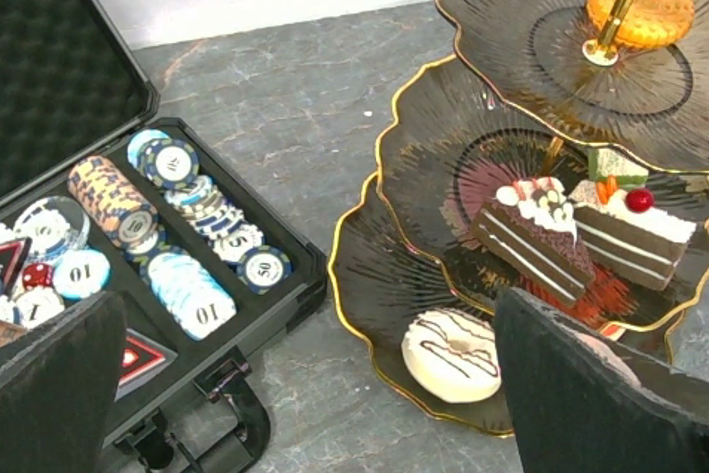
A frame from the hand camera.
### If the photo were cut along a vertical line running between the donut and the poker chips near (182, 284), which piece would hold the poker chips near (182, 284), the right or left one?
left

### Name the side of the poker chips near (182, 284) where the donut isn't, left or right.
left

